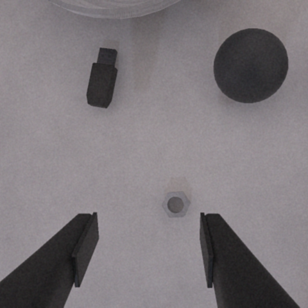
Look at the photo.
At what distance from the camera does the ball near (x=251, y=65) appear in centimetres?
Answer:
Around 16.3 centimeters.
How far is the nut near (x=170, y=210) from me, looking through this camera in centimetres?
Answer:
Roughly 20.1 centimeters from the viewpoint.
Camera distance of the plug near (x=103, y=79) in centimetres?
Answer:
Around 21.5 centimeters.
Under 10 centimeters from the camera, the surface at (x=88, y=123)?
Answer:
Nope
